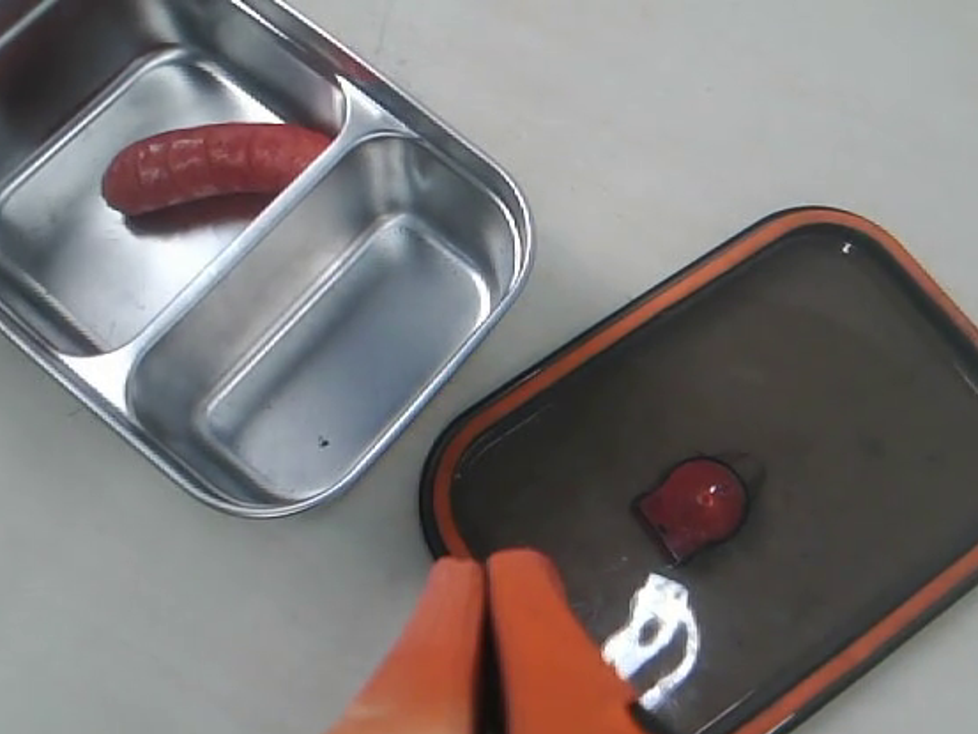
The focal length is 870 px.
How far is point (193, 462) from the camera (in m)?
0.325
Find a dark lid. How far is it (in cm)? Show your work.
Position in the image: (858, 381)
Edge pixels: (609, 316), (881, 660)
Apparent span = sqrt((881 - 609)^2 + (660 - 316)^2) = 439 px
True span ≈ 16.2 cm
Depth = focal length * true span / apparent span = 870 * 16.2 / 439 = 32.1 cm
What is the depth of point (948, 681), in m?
0.321
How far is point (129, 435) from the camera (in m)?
0.290
